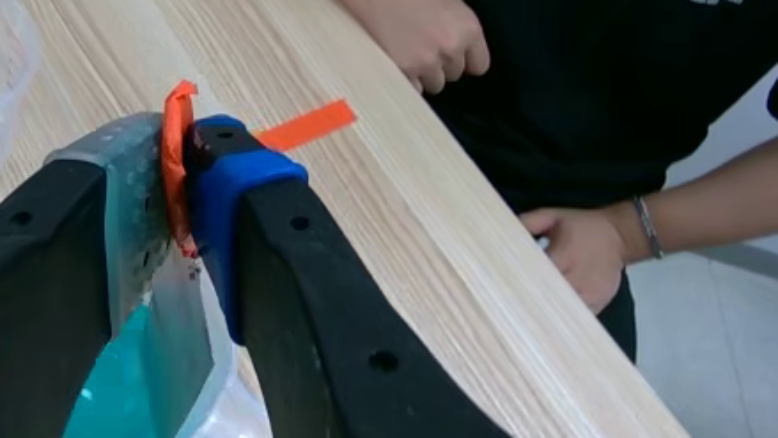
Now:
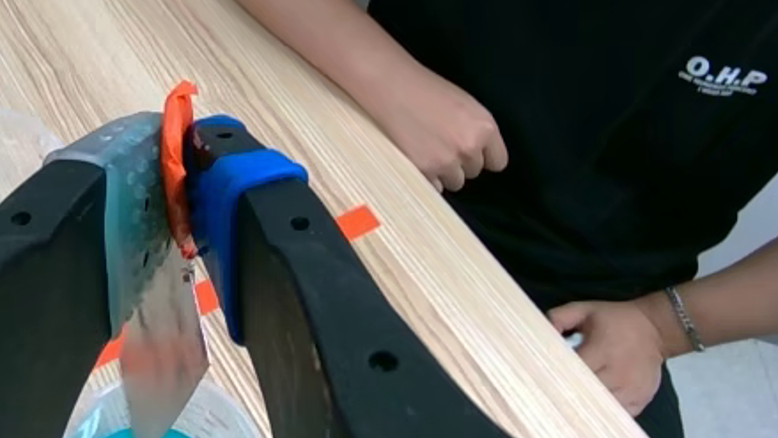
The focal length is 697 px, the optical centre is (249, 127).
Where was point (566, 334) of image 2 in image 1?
[536, 239]
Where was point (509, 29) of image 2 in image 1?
out of view
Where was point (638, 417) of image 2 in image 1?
[599, 318]
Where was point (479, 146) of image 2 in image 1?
[461, 47]
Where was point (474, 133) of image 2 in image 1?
[457, 34]
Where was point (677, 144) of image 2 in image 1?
[660, 53]
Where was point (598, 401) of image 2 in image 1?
[561, 298]
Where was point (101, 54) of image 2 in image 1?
out of view
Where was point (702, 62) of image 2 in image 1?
out of view
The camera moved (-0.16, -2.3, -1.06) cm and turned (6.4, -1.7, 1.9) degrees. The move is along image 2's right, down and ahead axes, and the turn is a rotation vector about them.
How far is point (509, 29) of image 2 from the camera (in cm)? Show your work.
In image 1: out of view, so can't triangulate
Estimated depth ≈ 56.5 cm
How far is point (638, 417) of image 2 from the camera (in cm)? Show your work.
In image 1: (599, 318)
Lens distortion: small
Without the rotation = (599, 318) rotated by (-6.4, 1.7, -1.9) degrees = (647, 396)
Shift in y = 396 − 417 = -21 px
Pixels from centre = 396 − 127 = 269 px
Depth = (focal length × move down − pixels from centre × move ahead) ÷ shift = (697 × (-2.3) − 269 × (-1.06)) ÷ (-21) = (-1603.1 − (-285.14)) ÷ (-21) = -1317.96 ÷ (-21) = 62.8 cm
